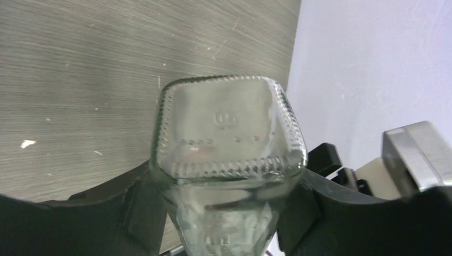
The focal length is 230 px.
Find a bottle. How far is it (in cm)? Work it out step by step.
Position in the image: (228, 162)
Edges: (150, 165), (305, 165)
Span in pixels = 305 - 150 = 155 px
Actual span: about 5.2 cm
Depth = focal length * actual span / span in pixels = 230 * 5.2 / 155 = 7.7 cm
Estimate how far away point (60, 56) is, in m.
0.218
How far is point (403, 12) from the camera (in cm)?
46.4
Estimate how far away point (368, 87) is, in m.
0.502
